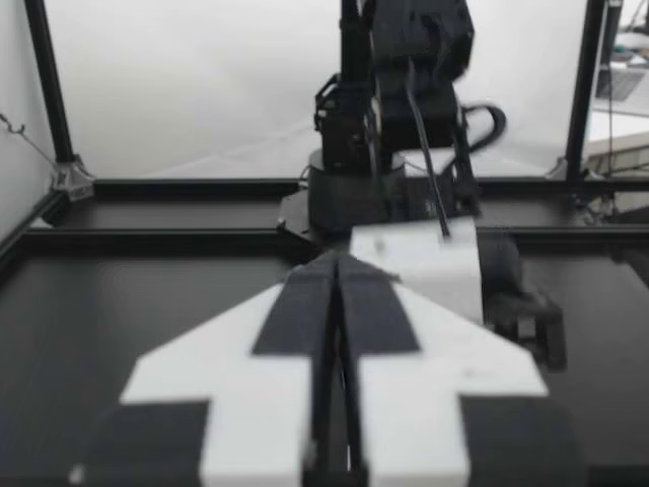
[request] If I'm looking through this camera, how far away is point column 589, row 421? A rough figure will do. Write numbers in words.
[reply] five hundred five millimetres
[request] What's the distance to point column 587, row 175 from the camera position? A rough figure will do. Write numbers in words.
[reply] nine hundred thirteen millimetres
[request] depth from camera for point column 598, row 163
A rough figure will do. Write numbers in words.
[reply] one thousand twenty millimetres
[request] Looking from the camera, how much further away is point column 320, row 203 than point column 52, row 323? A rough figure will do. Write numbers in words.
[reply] one hundred twenty millimetres
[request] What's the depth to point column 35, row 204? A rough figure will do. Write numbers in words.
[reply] eight hundred sixty millimetres
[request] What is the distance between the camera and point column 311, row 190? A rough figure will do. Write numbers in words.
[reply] seven hundred seventy-one millimetres
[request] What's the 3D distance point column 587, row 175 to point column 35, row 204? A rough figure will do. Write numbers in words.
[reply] seven hundred fifty-seven millimetres
